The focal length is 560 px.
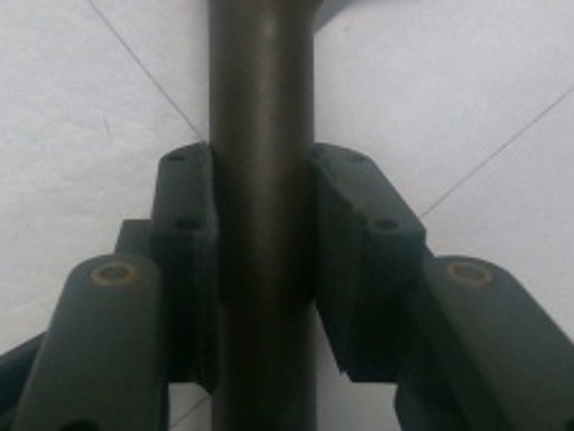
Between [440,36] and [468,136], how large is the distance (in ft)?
0.067

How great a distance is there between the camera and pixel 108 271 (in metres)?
0.076

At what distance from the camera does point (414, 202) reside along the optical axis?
4.50 inches

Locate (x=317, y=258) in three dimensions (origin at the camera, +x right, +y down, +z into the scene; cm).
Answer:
(0.5, 0.7, 9.5)

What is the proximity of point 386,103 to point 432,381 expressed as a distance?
0.194ft

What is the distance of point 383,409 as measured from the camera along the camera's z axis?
0.113 metres

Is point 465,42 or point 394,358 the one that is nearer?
point 394,358

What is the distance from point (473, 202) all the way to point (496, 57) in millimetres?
29

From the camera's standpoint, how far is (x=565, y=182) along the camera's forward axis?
0.120 metres

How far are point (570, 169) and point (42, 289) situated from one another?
10.9 centimetres

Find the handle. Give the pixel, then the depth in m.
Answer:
[264,195], 0.090 m

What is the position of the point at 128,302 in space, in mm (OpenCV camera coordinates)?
(-21, 11, 70)

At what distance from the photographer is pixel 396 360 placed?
0.285 feet

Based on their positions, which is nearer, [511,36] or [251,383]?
[251,383]

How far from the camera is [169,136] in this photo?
10.7cm

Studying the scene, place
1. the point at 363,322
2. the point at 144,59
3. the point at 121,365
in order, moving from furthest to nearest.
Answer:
the point at 144,59 > the point at 363,322 > the point at 121,365

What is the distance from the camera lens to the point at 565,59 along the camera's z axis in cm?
12.0

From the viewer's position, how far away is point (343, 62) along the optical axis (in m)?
0.113
